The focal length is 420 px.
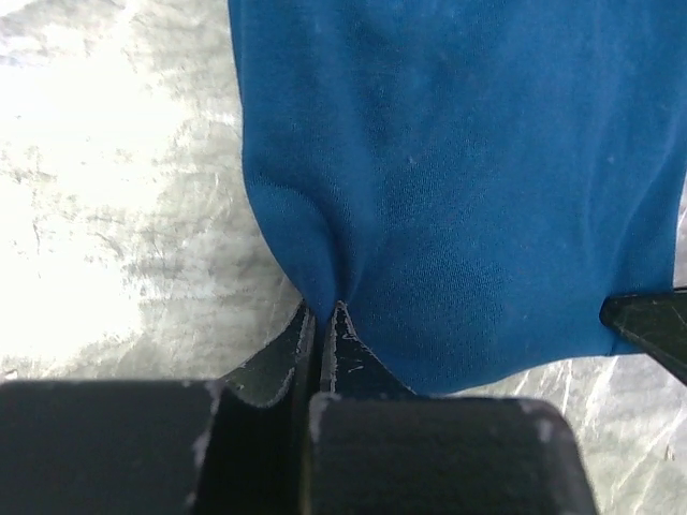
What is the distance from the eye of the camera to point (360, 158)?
0.15 meters

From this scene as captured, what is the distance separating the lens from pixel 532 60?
0.16m

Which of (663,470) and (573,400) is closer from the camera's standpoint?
(573,400)

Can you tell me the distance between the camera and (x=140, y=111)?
0.413 ft

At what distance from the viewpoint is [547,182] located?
176 millimetres

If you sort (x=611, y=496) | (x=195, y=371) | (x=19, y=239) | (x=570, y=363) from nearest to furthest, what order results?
(x=19, y=239) → (x=195, y=371) → (x=570, y=363) → (x=611, y=496)

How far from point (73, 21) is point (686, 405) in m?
0.34

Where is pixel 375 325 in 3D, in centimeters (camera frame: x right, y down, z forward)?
(1.2, 2.5, 15.8)

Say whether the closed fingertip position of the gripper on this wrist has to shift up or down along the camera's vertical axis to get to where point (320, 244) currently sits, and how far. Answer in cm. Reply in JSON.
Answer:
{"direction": "up", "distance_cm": 2.3}

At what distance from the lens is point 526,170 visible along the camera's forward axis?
0.565ft

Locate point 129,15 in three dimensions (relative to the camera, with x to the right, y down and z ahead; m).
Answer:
(-0.062, -0.072, 0.122)

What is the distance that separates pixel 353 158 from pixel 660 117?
148 mm

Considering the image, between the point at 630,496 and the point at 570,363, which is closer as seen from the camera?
the point at 570,363

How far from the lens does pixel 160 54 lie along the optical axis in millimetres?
126

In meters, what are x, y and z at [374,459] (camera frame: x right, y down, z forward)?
(0.002, 0.014, 0.030)

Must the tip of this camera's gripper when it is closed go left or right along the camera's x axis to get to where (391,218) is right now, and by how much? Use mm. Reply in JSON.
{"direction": "right", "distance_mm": 24}

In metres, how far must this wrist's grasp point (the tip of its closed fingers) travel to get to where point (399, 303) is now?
0.03

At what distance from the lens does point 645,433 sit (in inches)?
9.29

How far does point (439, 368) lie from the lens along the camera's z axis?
16.9 cm

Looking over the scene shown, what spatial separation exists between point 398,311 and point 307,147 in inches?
2.71

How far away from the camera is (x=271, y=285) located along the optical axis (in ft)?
0.48

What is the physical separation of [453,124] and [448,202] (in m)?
0.03

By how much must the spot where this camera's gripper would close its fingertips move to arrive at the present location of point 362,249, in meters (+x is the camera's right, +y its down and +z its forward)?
(0.013, -0.022, 0.003)

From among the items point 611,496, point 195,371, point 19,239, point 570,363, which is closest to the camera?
point 19,239

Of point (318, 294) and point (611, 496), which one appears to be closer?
point (318, 294)

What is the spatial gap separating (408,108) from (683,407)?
24.6 centimetres

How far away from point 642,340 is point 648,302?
0.02 meters
